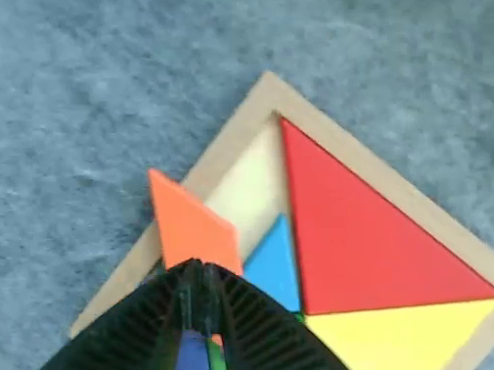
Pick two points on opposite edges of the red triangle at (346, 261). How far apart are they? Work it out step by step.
Physical size ≈ 4.8 cm
Opposite edges: (306, 312), (392, 205)
Size in the image = √((392 − 306)² + (312 − 205)²) = 137 px
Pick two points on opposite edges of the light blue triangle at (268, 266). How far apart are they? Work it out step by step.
Physical size ≈ 1.8 cm
Opposite edges: (245, 271), (295, 262)
Size in the image = √((295 − 245)² + (271 − 262)²) = 51 px
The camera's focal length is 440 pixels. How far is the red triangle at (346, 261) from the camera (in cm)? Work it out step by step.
Depth = focal length × physical size / size in the image = 440 × 4.8 / 137 = 15.4 cm
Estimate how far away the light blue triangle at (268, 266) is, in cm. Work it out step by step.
Depth = focal length × physical size / size in the image = 440 × 1.8 / 51 = 15.5 cm
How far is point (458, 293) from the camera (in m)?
0.15
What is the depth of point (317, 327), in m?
0.16
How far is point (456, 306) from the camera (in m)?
0.15
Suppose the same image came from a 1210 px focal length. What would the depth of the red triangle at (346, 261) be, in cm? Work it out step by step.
Depth = focal length × physical size / size in the image = 1210 × 4.8 / 137 = 42.4 cm
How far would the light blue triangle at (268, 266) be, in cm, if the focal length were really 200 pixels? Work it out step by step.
Depth = focal length × physical size / size in the image = 200 × 1.8 / 51 = 7.1 cm
